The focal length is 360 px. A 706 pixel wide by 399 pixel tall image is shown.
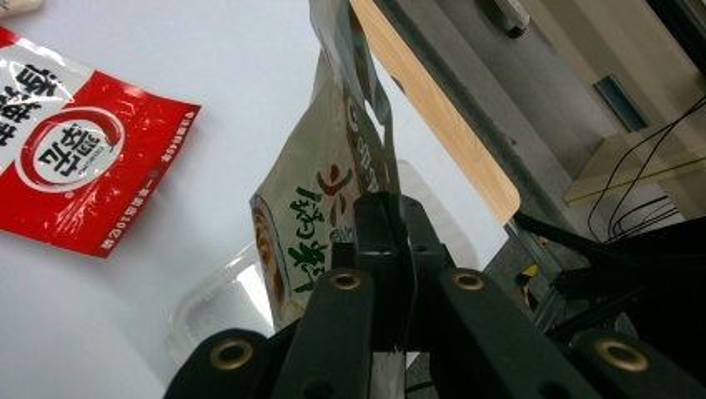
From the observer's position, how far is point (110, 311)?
276 mm

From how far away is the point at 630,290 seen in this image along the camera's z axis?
1064 mm

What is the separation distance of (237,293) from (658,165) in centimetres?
144.9

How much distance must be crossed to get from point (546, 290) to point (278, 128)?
4.324ft

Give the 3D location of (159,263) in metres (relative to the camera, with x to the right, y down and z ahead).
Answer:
(-0.161, 0.054, 0.300)

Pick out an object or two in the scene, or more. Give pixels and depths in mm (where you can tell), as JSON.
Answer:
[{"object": "tub", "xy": [220, 303], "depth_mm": 310}, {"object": "pouch", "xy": [322, 220]}]

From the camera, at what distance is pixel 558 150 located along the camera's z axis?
1.596 meters

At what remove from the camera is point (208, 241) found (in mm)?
322

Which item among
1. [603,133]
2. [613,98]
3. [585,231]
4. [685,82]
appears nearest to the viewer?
[685,82]

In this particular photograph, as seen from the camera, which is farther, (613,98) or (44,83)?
(613,98)

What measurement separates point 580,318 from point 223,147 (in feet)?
4.095

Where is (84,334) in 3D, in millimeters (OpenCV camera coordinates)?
(-198, 101, 265)

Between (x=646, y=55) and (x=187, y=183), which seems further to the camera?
(x=646, y=55)

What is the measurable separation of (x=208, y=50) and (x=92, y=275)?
0.245 meters

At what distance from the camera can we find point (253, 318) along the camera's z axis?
317mm

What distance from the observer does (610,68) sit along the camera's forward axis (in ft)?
3.851

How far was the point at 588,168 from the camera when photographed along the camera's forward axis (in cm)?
159.4

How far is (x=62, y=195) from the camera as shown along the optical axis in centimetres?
27.6
